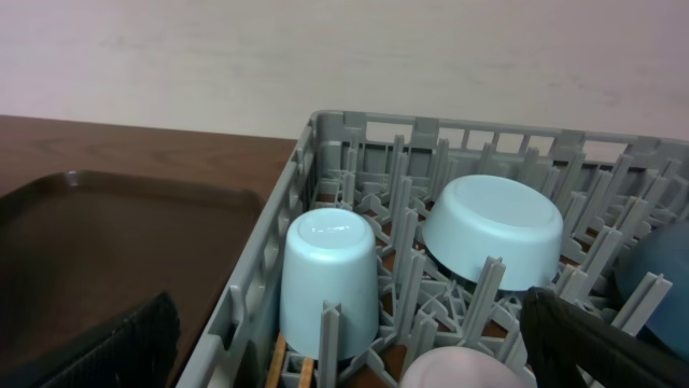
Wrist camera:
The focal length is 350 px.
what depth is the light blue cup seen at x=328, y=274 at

around 20.9cm

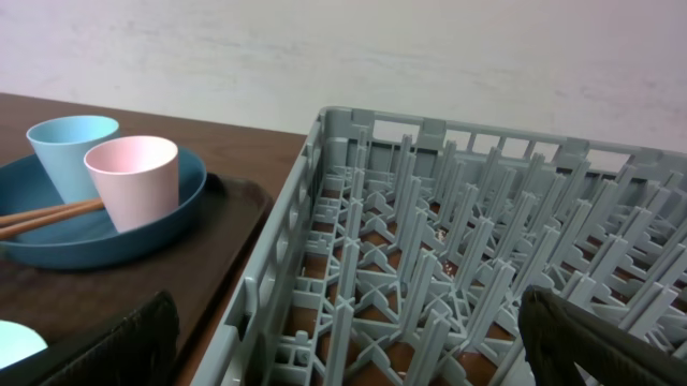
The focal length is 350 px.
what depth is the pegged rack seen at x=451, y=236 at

around 35.2cm

